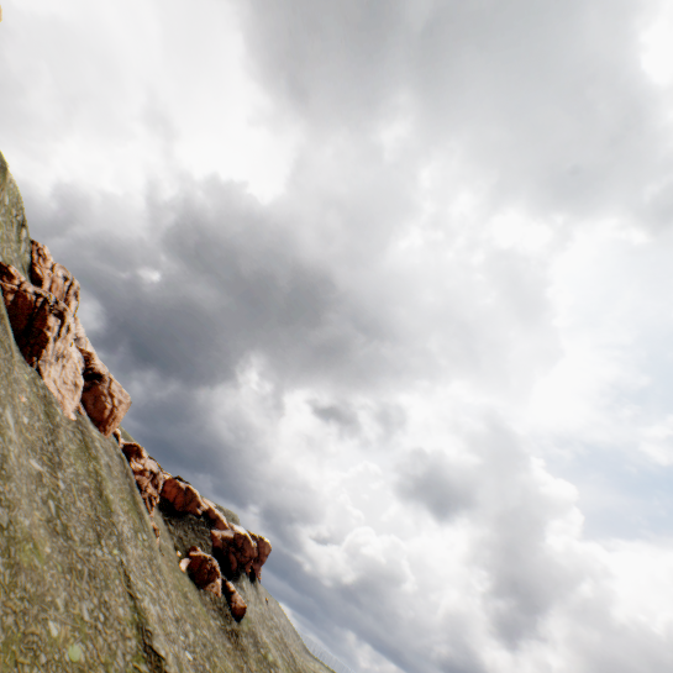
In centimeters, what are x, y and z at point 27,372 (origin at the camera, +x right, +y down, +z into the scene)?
(-3078, 337, 4009)

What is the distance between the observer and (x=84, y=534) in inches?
1407

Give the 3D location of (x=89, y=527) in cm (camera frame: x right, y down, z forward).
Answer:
(-2220, 1701, 3686)

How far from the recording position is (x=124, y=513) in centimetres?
4589

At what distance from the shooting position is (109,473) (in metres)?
47.3

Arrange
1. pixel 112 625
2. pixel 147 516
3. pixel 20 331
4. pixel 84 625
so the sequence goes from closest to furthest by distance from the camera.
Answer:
pixel 84 625
pixel 112 625
pixel 20 331
pixel 147 516

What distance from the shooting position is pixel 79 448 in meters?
43.2

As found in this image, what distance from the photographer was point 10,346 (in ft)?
121

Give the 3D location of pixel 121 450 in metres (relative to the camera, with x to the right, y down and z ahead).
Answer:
(-32.21, 16.71, 60.74)

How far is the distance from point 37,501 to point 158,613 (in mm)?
18582

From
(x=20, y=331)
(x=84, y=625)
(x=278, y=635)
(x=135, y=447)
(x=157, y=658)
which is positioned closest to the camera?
(x=84, y=625)

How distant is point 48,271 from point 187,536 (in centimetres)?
4853

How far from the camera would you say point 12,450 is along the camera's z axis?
2981 cm

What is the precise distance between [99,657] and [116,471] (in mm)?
23893

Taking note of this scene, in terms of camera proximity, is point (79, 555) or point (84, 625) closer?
point (84, 625)

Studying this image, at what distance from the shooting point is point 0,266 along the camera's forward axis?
42171mm

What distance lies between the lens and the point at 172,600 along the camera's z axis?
49.3m

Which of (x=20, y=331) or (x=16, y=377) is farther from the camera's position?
(x=20, y=331)

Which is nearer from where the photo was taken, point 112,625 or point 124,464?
point 112,625

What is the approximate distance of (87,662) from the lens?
2797cm

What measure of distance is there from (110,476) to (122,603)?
15.7 m

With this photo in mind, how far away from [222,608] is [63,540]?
38404mm

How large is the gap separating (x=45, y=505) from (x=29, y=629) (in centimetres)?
1033
